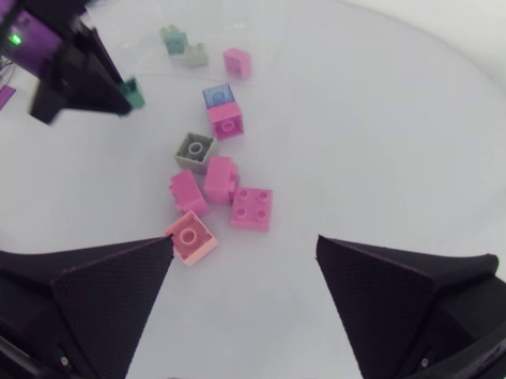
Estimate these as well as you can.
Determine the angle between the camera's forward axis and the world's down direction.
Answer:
Approximately 27°.
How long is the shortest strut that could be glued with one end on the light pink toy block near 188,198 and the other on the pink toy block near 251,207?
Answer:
Approximately 0.023 m.
